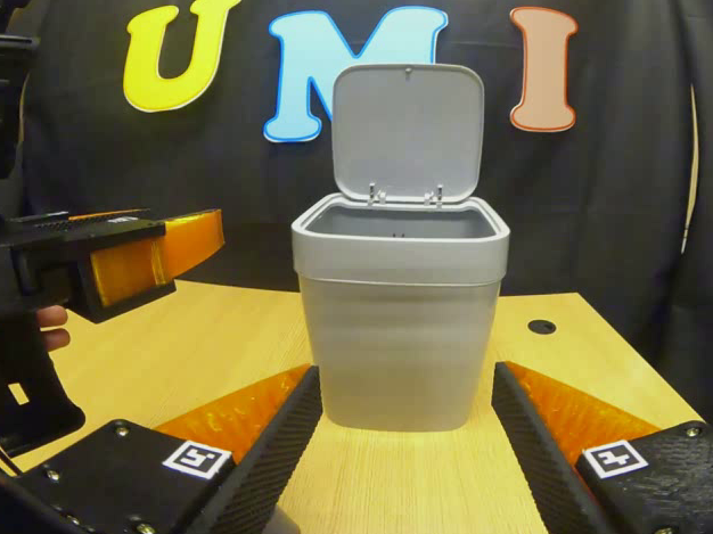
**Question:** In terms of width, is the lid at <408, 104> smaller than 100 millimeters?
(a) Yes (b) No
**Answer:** (b)

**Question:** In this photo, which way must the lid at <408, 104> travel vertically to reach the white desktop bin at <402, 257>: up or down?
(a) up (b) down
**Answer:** (b)

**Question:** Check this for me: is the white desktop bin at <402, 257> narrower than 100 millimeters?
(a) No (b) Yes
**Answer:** (a)

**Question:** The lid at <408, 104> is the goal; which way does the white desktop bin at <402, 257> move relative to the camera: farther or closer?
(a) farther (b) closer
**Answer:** (a)

